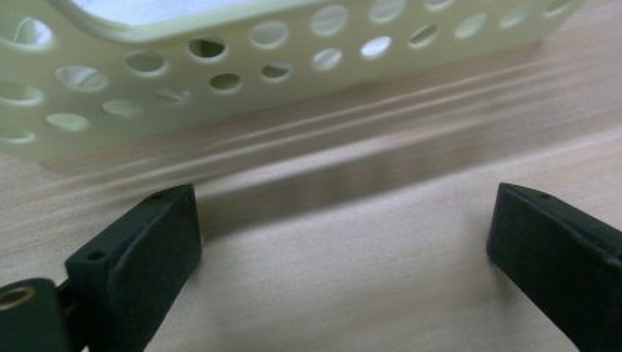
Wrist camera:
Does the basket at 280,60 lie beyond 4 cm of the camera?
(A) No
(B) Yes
B
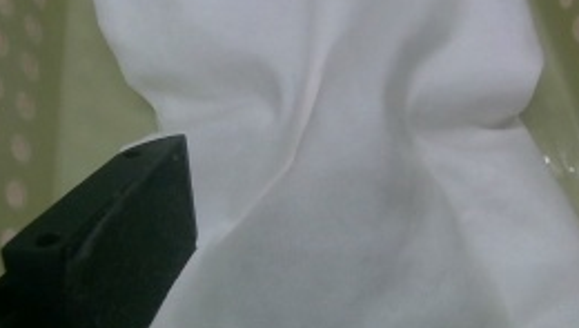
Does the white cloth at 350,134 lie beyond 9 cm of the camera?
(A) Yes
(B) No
A
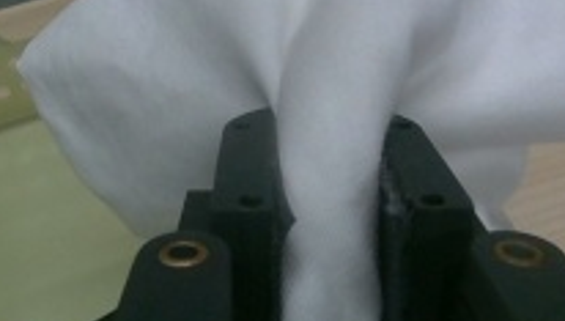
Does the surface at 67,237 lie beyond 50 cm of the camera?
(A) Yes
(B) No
B
